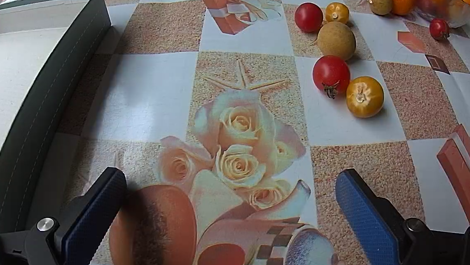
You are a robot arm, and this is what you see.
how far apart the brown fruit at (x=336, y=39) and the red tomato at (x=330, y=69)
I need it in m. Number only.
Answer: 0.027
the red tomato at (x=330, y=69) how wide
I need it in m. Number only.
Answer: 0.023
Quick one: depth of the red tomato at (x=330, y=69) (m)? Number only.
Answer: 0.133
